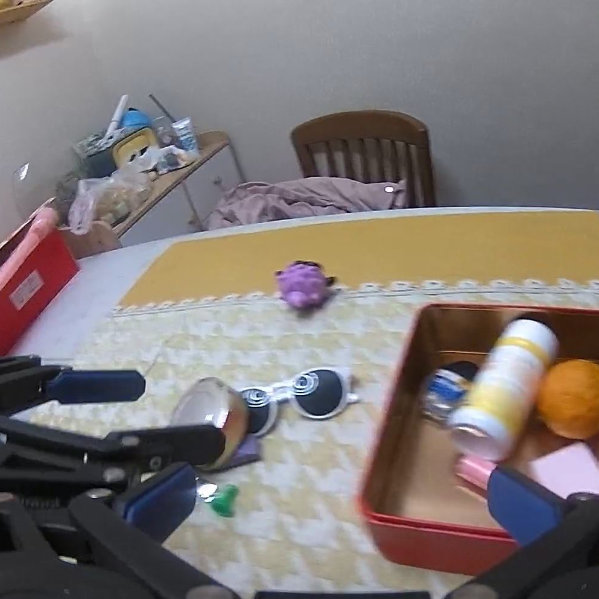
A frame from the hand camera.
How far is the purple toy near (304, 288) to the orange ball near (576, 397)?
(A) 15.4 centimeters
(B) 29.1 centimeters

B

The purple toy less wide than 10 centimeters?
(A) No
(B) Yes

B

What's the camera depth reading for the orange ball?
(A) 25.6 centimeters
(B) 46.6 centimeters

A

